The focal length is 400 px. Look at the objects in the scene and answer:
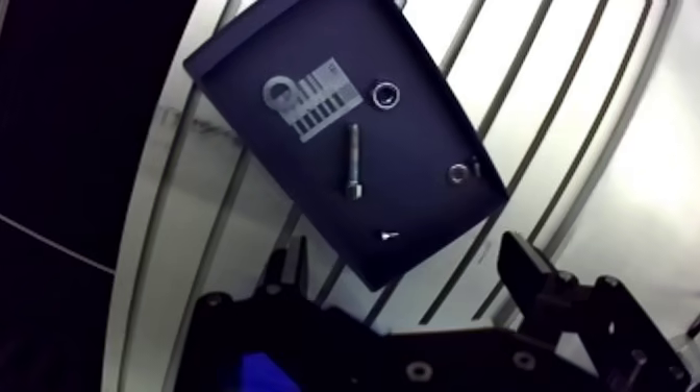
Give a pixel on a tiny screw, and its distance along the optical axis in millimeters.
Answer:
(389,235), 296 millimeters

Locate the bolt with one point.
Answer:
(354, 160)

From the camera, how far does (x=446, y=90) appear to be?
0.806 feet

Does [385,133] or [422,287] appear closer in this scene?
[385,133]

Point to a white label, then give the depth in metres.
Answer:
[310,97], 0.259 metres

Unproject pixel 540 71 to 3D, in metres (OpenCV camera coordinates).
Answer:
(0.158, -0.099, 0.267)

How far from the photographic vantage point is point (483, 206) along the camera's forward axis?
11.49 inches

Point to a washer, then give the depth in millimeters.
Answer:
(459, 172), 289 millimeters

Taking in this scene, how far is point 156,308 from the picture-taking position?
322mm

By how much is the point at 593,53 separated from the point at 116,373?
1.803 feet

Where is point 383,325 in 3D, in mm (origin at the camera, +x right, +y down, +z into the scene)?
(44, 114, 348)

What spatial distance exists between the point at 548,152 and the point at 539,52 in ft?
0.27

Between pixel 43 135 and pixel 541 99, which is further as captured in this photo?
pixel 43 135

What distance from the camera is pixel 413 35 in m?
0.23

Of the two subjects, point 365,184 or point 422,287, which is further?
point 422,287

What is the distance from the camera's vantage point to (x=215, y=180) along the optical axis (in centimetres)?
28.2

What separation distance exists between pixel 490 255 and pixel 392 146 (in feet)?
0.45

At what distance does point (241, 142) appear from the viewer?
27.3cm

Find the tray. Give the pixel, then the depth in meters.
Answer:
(427, 130), 0.275 meters

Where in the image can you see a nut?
[383,95]

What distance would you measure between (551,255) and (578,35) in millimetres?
195

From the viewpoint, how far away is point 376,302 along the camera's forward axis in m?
0.34

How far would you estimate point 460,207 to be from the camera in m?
0.30
